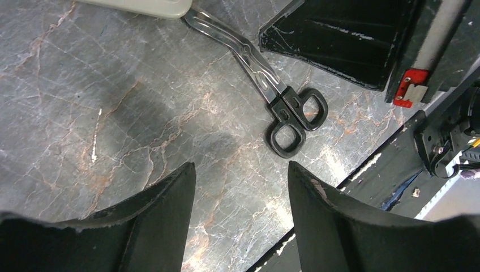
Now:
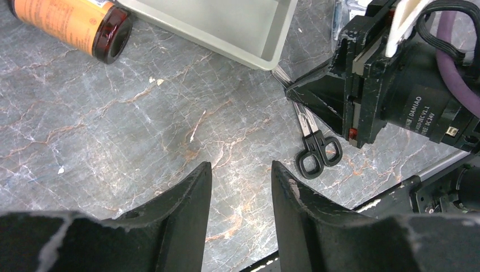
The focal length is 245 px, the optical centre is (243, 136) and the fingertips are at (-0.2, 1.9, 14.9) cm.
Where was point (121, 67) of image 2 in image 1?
out of view
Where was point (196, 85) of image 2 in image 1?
[67, 71]
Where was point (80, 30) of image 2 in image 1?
out of view
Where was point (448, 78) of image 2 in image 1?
out of view
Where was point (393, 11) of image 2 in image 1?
out of view
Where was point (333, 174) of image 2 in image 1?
[319, 141]
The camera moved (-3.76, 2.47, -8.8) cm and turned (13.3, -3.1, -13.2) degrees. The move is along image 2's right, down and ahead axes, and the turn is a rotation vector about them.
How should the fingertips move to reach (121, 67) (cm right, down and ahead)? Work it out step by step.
Match in image 1: out of view, so can't triangulate
Depth ≈ 21.3 cm
Right of the camera = (x - centre x) × depth / focal length = (121 - 243) × 21.3 / 245 = -10.6 cm
Down from the camera = (y - centre y) × depth / focal length = (67 - 136) × 21.3 / 245 = -6.0 cm
From the fingertips = (right, down, depth) - fingertips = (-10.6, -6.0, 21.3) - (-0.2, 1.9, 14.9) = (-10.4, -7.9, 6.4) cm
Is that point where the fingertips would close? no
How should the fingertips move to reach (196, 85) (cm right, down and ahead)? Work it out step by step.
Match in image 1: (67, 71)
Lens distortion: small
With the camera's turn undone = (67, 71) rotated by (-13.3, 3.1, 13.2) degrees = (106, 97)
Parallax in x = 106 - 196 = -90 px
Pixels from centre = 106 - 243 = -137 px
Depth = (focal length × move right - pixels from centre × move ahead) / parallax = (245 × (-3.76) - (-137) × (-8.8)) / (-90) = (-921.2 - 1205.6) / (-90) = -2126.8 / (-90) = 23.6 cm
Right of the camera = (x - centre x) × depth / focal length = (196 - 243) × 23.6 / 245 = -4.5 cm
Down from the camera = (y - centre y) × depth / focal length = (85 - 136) × 23.6 / 245 = -4.9 cm
From the fingertips = (right, down, depth) - fingertips = (-4.5, -4.9, 23.6) - (-0.2, 1.9, 14.9) = (-4.3, -6.8, 8.7) cm
Is that point where the fingertips would close? no
